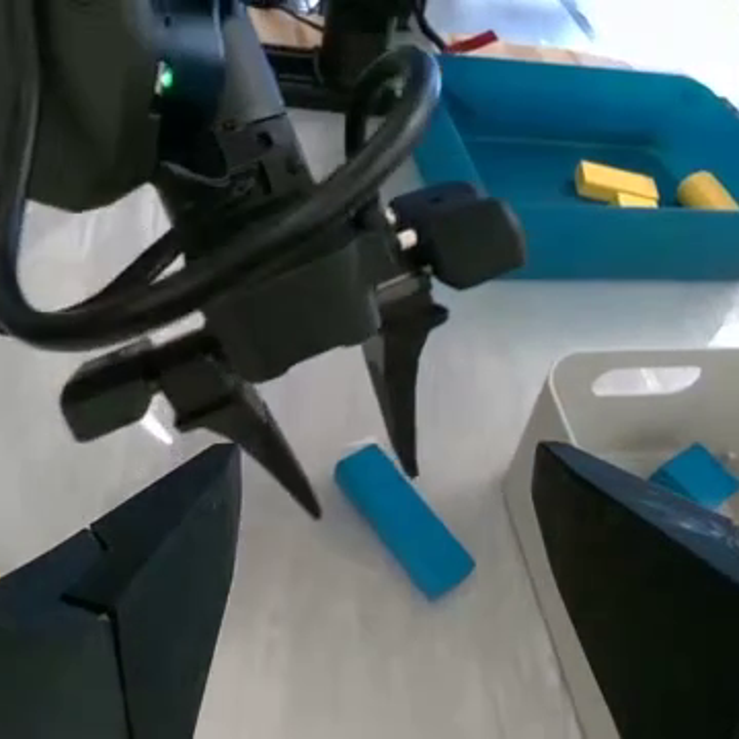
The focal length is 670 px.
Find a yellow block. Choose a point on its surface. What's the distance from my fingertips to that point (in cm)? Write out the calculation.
Where the fingertips would meet: pixel (404, 479), depth ≈ 10.9 cm
Yellow block: pixel (602, 181), depth ≈ 51.2 cm
Ahead = object depth - fingertip depth = 51.2 - 10.9 = 40.3 cm
Right of the fingertips ≈ 19.1 cm
Down from the fingertips ≈ -15.9 cm
Distance = sqrt(ahead^2 + right^2 + down^2) = sqrt(40.3^2 + 19.1^2 + (-15.9)^2) = 47.3 cm
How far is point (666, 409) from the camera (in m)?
0.334
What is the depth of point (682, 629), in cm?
7.2
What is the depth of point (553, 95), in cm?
53.0
